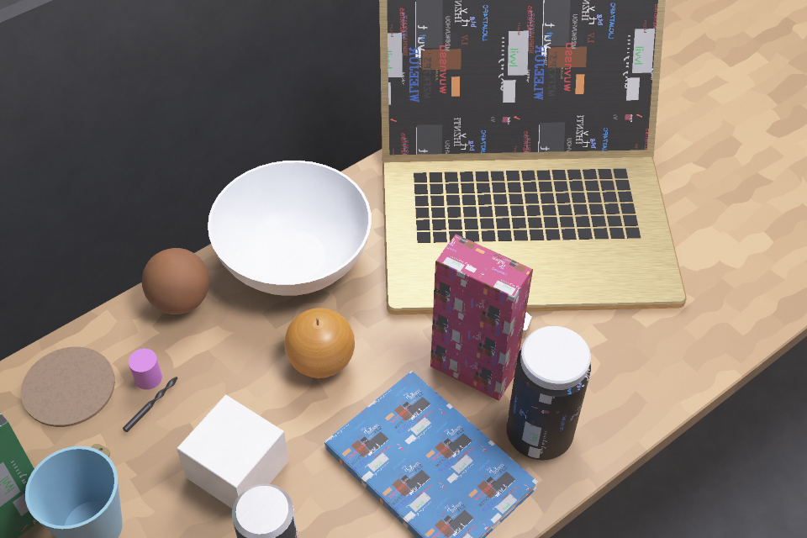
Report the depth value at the cup seen at <76, 494>. Answer in m. No need to be exact.
1.07

How far back from the lens is the cylinder seen at <145, 369> (m)? No need to be exact.
1.15

Work out how far the laptop seen at <526, 148> is from the cylinder seen at <145, 369>. Answer in m. No need to be exact.
0.54

Between the box seen at <478, 315> and the laptop seen at <526, 148>, which is at greater depth?
laptop

Would you say the point at <670, 13> or the point at <475, 277> is farther from the camera?
point at <670, 13>

Is the point at <258, 93> or the point at <39, 481> the nearer one?
point at <39, 481>

Estimate the distance from the camera to the point at <285, 286>. Answer in m. No need to be exact.
1.18

Quick check: how far is the cup seen at <76, 494> from the point at <328, 369> (m)? No need to be exact.
0.28

